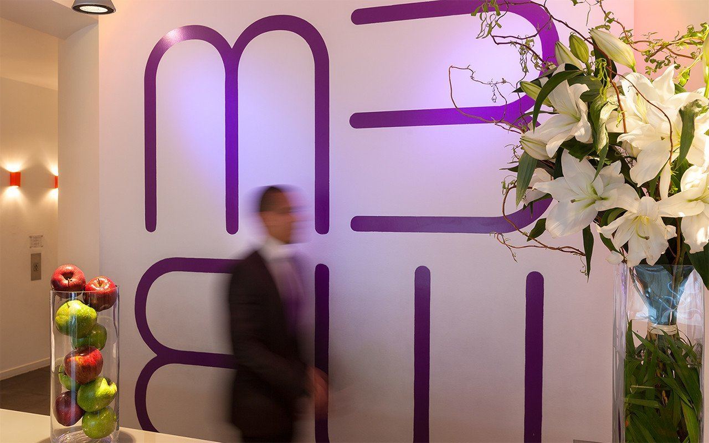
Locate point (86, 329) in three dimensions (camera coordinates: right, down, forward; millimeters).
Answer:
(-594, 239, 1161)

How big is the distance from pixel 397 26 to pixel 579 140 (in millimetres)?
1989

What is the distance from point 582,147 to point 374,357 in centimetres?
199

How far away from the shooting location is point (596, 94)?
32.1 inches

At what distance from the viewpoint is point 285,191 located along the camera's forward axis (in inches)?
92.4

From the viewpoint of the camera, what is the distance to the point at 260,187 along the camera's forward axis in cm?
284

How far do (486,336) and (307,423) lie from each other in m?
1.03

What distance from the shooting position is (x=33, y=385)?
16.7 ft

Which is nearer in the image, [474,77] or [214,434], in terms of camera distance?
[474,77]

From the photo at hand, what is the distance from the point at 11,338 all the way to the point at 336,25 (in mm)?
4868

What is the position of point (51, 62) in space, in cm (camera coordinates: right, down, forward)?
(-286, -150, 494)

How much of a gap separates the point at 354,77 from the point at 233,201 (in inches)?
37.2

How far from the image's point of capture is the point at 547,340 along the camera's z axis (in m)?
2.40

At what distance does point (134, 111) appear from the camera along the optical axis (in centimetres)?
311

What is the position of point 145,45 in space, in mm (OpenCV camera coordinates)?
(-1233, -1043, 3096)

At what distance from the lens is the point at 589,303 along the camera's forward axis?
2348mm

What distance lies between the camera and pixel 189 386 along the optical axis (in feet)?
9.77

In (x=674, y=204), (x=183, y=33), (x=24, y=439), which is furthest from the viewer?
(x=183, y=33)

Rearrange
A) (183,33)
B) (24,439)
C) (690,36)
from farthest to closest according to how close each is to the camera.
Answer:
(183,33)
(24,439)
(690,36)

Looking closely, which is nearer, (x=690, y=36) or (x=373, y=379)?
(x=690, y=36)

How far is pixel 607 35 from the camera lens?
0.84m

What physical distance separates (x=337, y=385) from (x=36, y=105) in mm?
4910

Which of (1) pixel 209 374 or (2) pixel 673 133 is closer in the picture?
(2) pixel 673 133
